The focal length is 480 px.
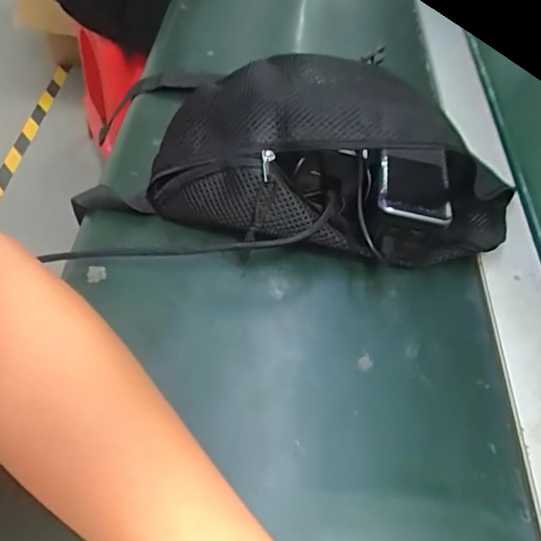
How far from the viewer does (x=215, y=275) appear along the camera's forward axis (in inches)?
13.94

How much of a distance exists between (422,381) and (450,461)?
0.050m

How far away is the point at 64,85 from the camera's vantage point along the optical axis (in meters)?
1.548

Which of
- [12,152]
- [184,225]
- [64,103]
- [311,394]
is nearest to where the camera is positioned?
[311,394]

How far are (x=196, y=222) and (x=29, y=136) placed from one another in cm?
125.6

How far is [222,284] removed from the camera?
35.2 cm

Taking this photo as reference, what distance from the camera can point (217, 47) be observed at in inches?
29.11

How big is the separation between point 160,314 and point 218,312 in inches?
1.61

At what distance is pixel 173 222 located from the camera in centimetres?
37.8

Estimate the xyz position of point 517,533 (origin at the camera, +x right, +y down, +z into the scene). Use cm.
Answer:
(13.5, 14.3, 26.0)

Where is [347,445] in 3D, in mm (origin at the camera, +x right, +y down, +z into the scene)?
(46, 104, 285)

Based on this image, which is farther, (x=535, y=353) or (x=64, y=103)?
(x=64, y=103)

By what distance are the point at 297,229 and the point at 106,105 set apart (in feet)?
3.153

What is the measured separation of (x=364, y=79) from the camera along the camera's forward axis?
0.377 meters

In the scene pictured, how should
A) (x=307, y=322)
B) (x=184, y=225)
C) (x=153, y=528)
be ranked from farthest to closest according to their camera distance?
(x=184, y=225) > (x=307, y=322) > (x=153, y=528)

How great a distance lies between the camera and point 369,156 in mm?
357

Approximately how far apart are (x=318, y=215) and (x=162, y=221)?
0.126 meters

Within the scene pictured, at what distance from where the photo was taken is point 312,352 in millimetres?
315

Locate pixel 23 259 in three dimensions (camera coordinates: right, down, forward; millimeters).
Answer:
(-142, -6, 274)

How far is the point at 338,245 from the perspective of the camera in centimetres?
34.3

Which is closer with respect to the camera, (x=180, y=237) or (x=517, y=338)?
(x=517, y=338)

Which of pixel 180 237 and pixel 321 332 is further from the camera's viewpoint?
pixel 180 237

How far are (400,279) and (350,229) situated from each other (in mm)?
53
